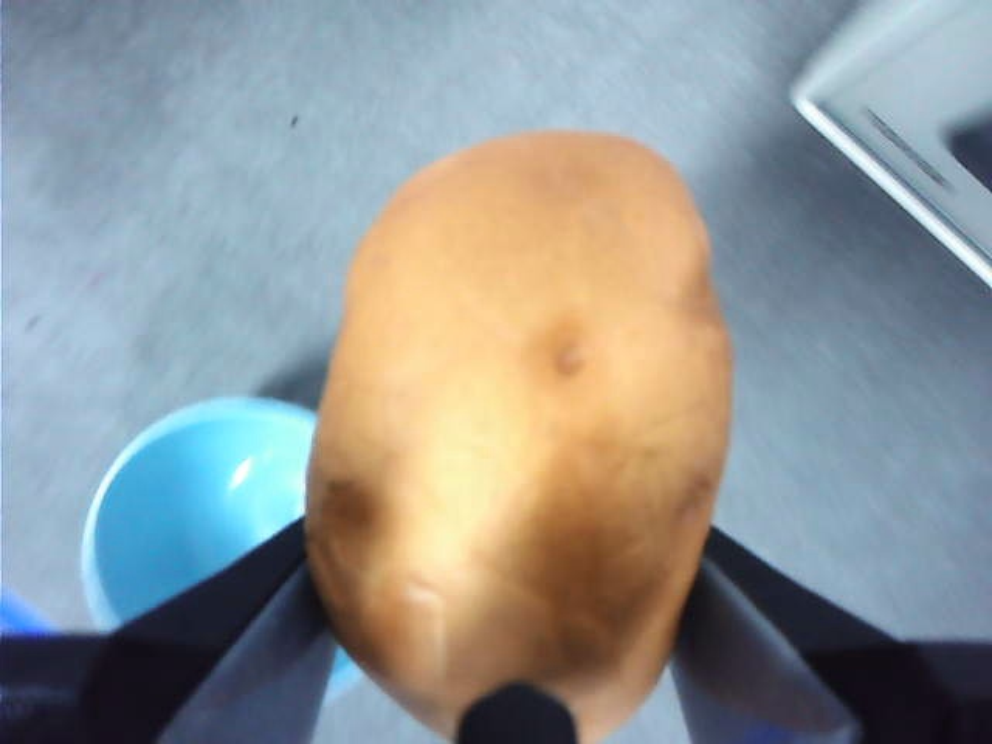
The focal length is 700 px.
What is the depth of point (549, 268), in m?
0.079
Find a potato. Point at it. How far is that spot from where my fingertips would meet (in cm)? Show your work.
Where the fingertips would meet: pixel (507, 504), depth ≈ 13.4 cm
Potato: pixel (521, 440), depth ≈ 7.6 cm
Forward = object depth - fingertip depth = 7.6 - 13.4 = -5.8 cm
Right of the fingertips ≈ 0.2 cm
Down from the fingertips ≈ -1.8 cm
Distance = √(forward² + right² + down²) = √((-5.8)² + 0.2² + (-1.8)²) = 6.1 cm
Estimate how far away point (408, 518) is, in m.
0.078
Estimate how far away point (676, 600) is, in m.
0.089
